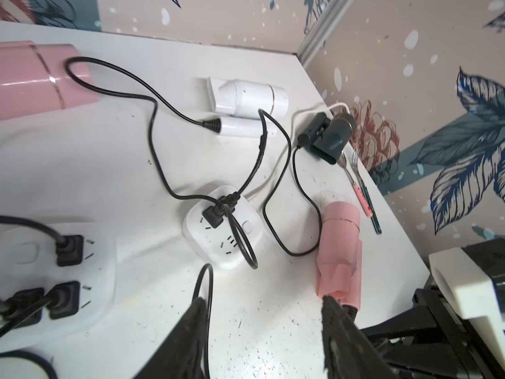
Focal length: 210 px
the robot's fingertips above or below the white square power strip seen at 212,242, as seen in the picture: Below
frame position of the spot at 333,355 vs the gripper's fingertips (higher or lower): Lower
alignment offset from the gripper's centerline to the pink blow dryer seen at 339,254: Right by 0.123 metres and down by 0.161 metres
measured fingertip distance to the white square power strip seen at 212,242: 0.199 metres
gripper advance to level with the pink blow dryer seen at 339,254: 0.197 metres
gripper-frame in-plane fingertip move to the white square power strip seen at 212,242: Left by 0.067 metres and down by 0.103 metres
